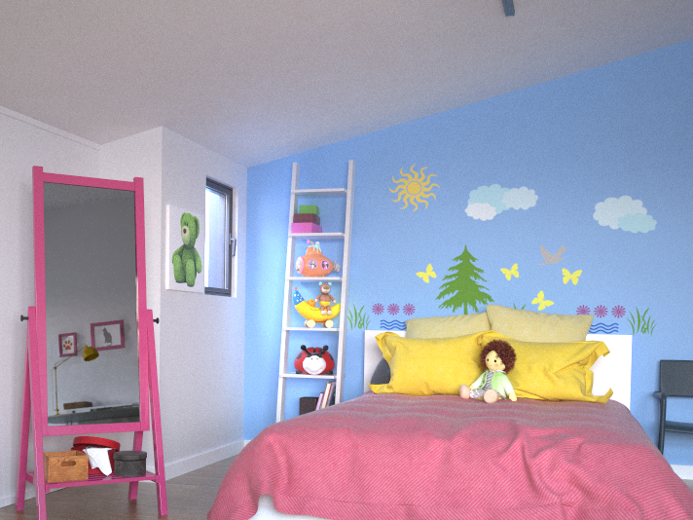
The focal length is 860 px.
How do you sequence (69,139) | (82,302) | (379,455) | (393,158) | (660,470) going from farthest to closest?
1. (393,158)
2. (69,139)
3. (82,302)
4. (379,455)
5. (660,470)

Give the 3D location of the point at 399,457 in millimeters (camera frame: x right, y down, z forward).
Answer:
(196, 722, 3118)

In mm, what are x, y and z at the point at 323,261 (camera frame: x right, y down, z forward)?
(-140, 11, 5264)

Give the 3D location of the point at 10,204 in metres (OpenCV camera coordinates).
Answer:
(-1.50, -0.24, 3.83)

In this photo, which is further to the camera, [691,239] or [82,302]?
[691,239]

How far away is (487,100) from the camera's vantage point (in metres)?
5.31

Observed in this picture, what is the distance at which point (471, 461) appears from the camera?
3.05 m

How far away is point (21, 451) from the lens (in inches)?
141

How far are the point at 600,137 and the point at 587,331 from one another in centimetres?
113

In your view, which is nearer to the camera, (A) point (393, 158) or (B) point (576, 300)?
(B) point (576, 300)

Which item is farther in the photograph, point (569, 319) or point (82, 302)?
point (569, 319)

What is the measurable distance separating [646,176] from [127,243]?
2963 mm

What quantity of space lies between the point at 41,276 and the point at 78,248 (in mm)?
207

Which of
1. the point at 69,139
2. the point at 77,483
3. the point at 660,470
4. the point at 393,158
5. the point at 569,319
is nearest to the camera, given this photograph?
the point at 660,470

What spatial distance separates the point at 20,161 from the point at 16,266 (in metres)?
0.48

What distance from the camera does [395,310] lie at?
5.34 m

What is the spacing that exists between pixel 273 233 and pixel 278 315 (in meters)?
0.53

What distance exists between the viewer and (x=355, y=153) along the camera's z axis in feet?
18.0

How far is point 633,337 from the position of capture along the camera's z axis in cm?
498

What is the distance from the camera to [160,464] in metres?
3.66

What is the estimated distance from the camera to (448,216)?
17.4 ft

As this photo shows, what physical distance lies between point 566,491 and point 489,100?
116 inches

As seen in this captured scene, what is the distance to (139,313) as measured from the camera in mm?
3809
